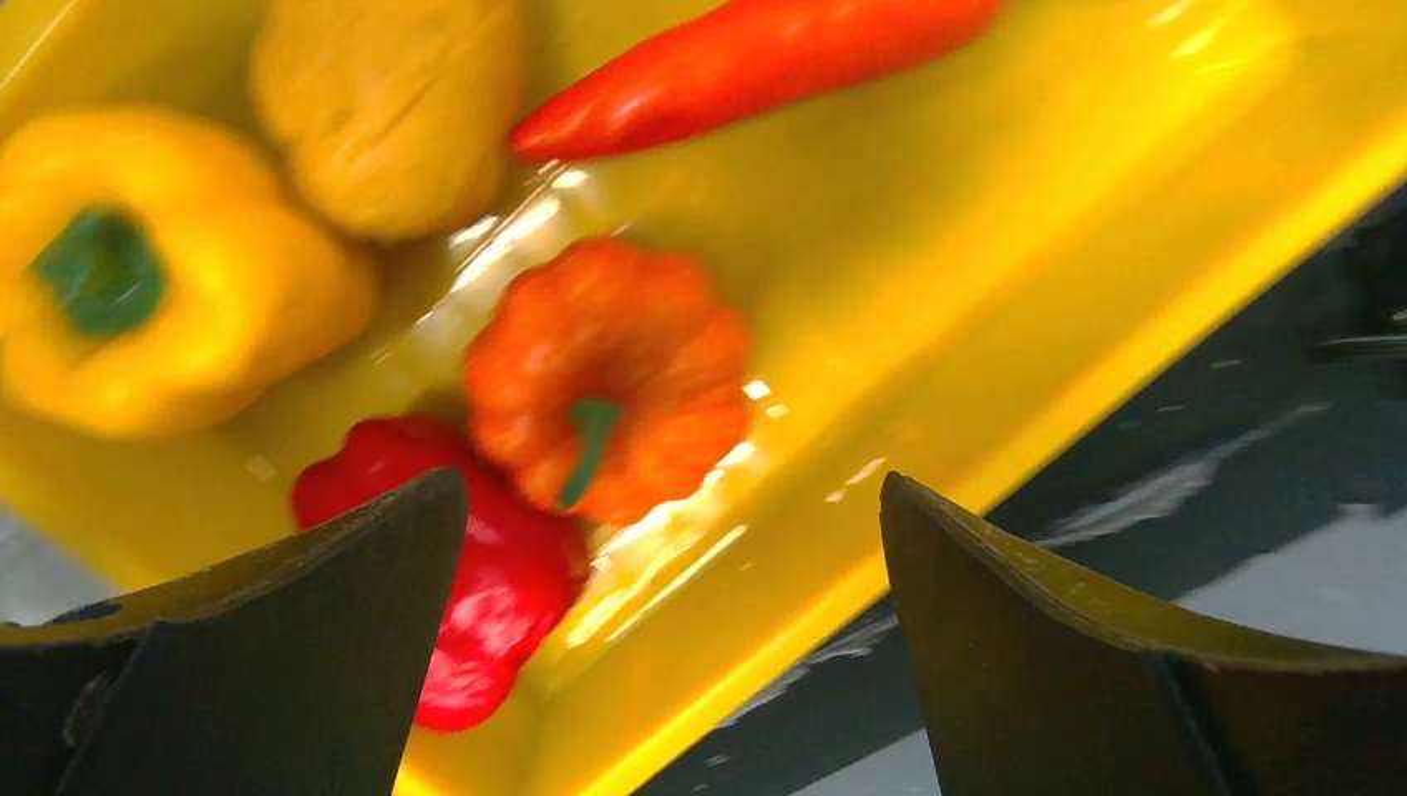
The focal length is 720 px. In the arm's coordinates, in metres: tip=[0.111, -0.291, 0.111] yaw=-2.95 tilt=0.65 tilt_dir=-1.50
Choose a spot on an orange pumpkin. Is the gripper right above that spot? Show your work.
Orange pumpkin: pixel (606, 390)
Where the gripper would land: (664, 427)
Error right in the picture ≈ -0.016 m
Error up in the picture ≈ 0.009 m
Picture right, in the arm's axes = (cos(yaw), sin(yaw)) = (cos(-2.95), sin(-2.95)) = (-0.982, -0.190)
Picture up, in the arm's axes = (-sin(yaw), cos(yaw)) = (0.190, -0.982)
Move = error right × picture right + error up × picture up = -0.016 × (-0.982, -0.190) + 0.009 × (0.190, -0.982) = (0.017, -0.006) m
Target = tip + move = (0.111, -0.291) + (0.017, -0.006) = (0.128, -0.297) m
Distance to move = √(0.017² + (-0.006)²) = 0.018 m
Lined up (within 0.02 m)? 0.018 < 0.02, so yes
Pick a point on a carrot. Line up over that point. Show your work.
Carrot: pixel (747, 67)
Where the gripper would land: (664, 427)
Error right in the picture ≈ 0.022 m
Error up in the picture ≈ 0.094 m
Picture right, in the arm's axes = (cos(yaw), sin(yaw)) = (cos(-2.95), sin(-2.95)) = (-0.982, -0.190)
Picture up, in the arm's axes = (-sin(yaw), cos(yaw)) = (0.190, -0.982)
Move = error right × picture right + error up × picture up = 0.022 × (-0.982, -0.190) + 0.094 × (0.190, -0.982) = (-0.004, -0.096) m
Target = tip + move = (0.111, -0.291) + (-0.004, -0.096) = (0.107, -0.387) m
Distance to move = √((-0.004)² + (-0.096)²) = 0.096 m
Lined up before moving (within 0.02 m)? 0.096 ≥ 0.02, so no
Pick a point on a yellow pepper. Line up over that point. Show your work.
Yellow pepper: pixel (166, 282)
Where the gripper would land: (664, 427)
Error right in the picture ≈ -0.108 m
Error up in the picture ≈ 0.039 m
Picture right, in the arm's axes = (cos(yaw), sin(yaw)) = (cos(-2.95), sin(-2.95)) = (-0.982, -0.190)
Picture up, in the arm's axes = (-sin(yaw), cos(yaw)) = (0.190, -0.982)
Move = error right × picture right + error up × picture up = -0.108 × (-0.982, -0.190) + 0.039 × (0.190, -0.982) = (0.113, -0.018) m
Target = tip + move = (0.111, -0.291) + (0.113, -0.018) = (0.224, -0.309) m
Distance to move = √(0.113² + (-0.018)²) = 0.114 m
Lined up before moving (within 0.02 m)? 0.114 ≥ 0.02, so no
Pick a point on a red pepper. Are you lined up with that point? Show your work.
Red pepper: pixel (498, 581)
Where the gripper would land: (664, 427)
Error right in the picture ≈ -0.045 m
Error up in the picture ≈ -0.041 m
Picture right, in the arm's axes = (cos(yaw), sin(yaw)) = (cos(-2.95), sin(-2.95)) = (-0.982, -0.190)
Picture up, in the arm's axes = (-sin(yaw), cos(yaw)) = (0.190, -0.982)
Move = error right × picture right + error up × picture up = -0.045 × (-0.982, -0.190) + (-0.041) × (0.190, -0.982) = (0.036, 0.049) m
Target = tip + move = (0.111, -0.291) + (0.036, 0.049) = (0.147, -0.242) m
Distance to move = √(0.036² + 0.049²) = 0.061 m
Lined up (within 0.02 m)? 0.061 ≥ 0.02, so no
